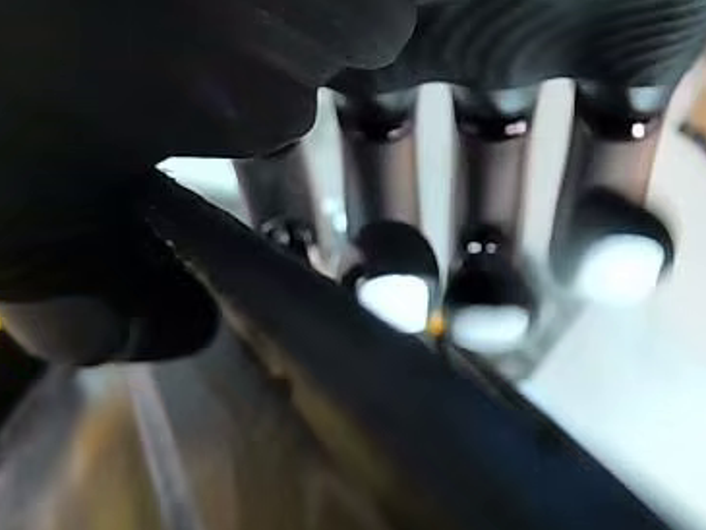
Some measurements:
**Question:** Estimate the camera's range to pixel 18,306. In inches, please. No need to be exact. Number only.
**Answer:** 3

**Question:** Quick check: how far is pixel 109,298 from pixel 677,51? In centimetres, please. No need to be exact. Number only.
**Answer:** 10

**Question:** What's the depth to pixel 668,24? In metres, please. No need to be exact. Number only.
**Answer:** 0.09

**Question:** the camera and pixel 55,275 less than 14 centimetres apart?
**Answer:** yes

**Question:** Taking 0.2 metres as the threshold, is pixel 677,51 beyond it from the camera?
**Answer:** no

